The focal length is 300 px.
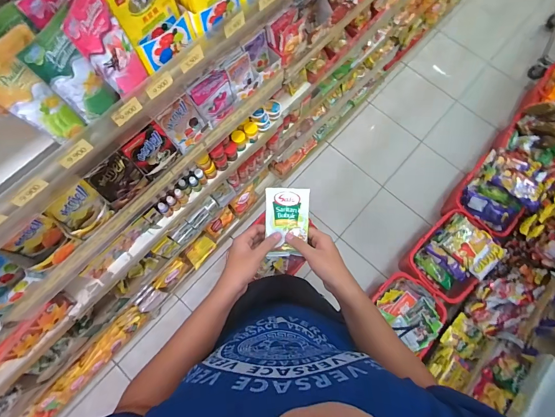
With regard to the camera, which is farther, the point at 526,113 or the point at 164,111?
the point at 526,113

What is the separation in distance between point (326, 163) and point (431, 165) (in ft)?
2.078

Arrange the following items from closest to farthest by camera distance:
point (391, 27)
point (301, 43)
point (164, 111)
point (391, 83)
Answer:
point (164, 111)
point (301, 43)
point (391, 27)
point (391, 83)

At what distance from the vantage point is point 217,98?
0.757 metres

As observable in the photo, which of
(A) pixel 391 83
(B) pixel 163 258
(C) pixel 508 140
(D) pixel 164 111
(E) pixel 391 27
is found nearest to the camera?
(D) pixel 164 111

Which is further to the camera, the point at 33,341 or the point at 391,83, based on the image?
the point at 391,83

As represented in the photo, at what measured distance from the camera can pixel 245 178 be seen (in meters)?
1.261

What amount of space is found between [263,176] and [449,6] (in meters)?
1.735

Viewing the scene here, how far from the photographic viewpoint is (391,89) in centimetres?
221.1

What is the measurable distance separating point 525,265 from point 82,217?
5.545 ft

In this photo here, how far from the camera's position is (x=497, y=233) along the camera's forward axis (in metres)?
1.487

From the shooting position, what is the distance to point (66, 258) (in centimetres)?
66.6

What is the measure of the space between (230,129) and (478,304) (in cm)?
138.2

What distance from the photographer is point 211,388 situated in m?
0.295

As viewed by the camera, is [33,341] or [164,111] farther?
[33,341]

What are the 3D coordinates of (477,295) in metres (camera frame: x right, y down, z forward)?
(0.956, 0.417, 1.417)

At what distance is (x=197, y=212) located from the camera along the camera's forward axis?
1.105 metres

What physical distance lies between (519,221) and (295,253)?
1.552 metres

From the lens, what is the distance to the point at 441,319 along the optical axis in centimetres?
137.6

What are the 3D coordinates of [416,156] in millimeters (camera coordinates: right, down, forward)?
(867, -323, 1852)

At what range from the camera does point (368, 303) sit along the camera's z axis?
46.9 cm

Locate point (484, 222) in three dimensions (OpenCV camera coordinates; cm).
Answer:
(103.8, 7.2, 148.6)

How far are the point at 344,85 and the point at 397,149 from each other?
66.4cm
